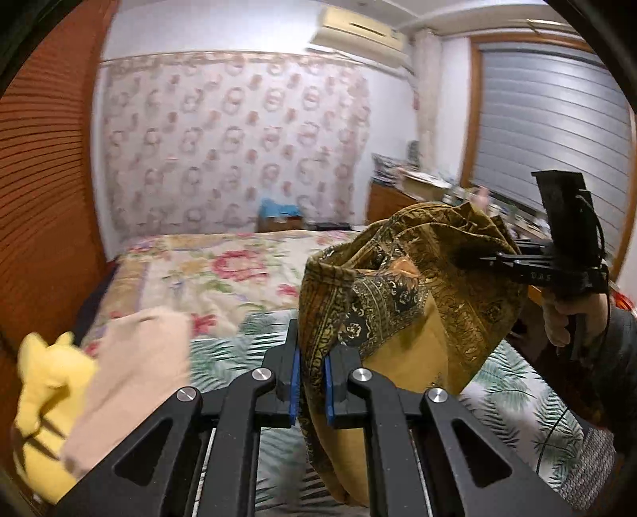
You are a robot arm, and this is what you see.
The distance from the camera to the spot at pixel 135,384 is 0.21 meters.
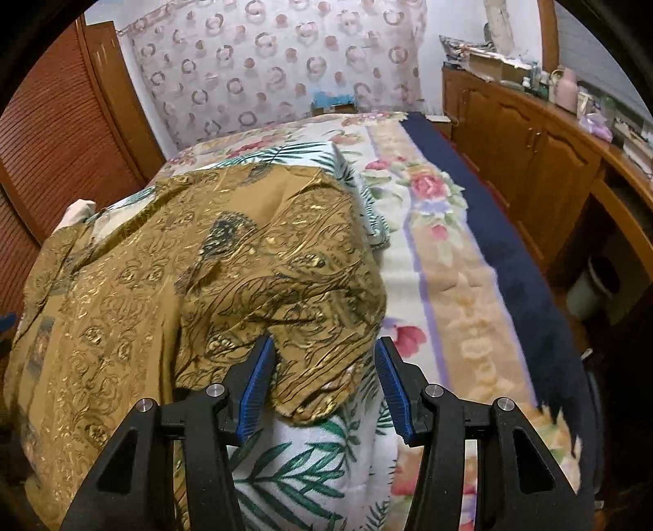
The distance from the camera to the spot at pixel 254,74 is 1.40 meters.
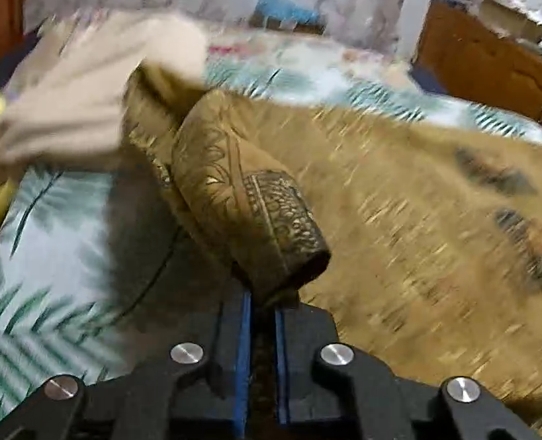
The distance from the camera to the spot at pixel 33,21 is 1.75 meters.
